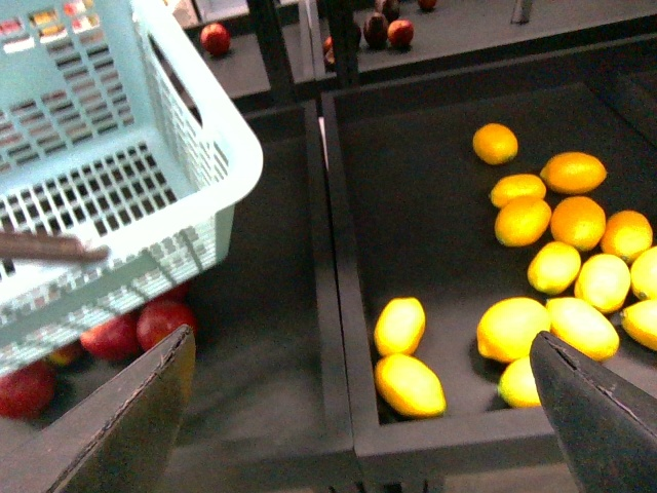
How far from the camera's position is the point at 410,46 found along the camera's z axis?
117.2 centimetres

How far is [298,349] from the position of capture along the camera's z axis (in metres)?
0.522

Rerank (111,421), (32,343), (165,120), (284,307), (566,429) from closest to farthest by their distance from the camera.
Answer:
(111,421) → (566,429) → (32,343) → (165,120) → (284,307)

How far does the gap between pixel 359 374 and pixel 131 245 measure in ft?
0.899

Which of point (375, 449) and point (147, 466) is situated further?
point (375, 449)

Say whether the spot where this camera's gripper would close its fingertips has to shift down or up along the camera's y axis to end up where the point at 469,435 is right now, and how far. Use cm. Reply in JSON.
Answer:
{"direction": "down", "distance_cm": 14.3}

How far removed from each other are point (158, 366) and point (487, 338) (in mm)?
438

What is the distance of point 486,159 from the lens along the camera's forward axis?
0.723 meters

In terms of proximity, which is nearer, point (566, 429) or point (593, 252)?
point (566, 429)

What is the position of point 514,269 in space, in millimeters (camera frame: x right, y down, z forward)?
(254, 25, 558)

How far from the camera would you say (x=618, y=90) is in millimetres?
768

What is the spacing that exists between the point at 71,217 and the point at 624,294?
652 mm

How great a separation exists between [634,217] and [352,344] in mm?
422

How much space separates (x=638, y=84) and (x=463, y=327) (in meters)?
0.621

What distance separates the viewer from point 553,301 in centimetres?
49.2

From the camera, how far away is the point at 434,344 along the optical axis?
19.49 inches

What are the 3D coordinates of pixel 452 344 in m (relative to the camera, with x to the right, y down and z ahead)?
(0.148, 0.112, 0.491)

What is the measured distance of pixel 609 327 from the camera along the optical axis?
1.477 ft

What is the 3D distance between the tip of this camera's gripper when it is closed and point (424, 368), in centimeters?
37.7

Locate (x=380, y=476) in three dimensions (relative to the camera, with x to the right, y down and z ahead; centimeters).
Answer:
(5.0, 21.7, 39.2)

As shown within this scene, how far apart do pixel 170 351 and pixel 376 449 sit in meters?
0.333

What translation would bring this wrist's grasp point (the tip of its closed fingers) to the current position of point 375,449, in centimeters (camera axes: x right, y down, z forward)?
(3.4, 15.7, 26.9)

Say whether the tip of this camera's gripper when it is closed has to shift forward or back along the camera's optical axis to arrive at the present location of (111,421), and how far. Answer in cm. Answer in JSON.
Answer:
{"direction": "back", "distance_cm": 3.3}

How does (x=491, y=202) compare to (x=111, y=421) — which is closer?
(x=111, y=421)

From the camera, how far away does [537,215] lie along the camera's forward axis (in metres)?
0.565

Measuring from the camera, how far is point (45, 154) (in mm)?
466

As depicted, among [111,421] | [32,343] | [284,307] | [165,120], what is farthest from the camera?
[284,307]
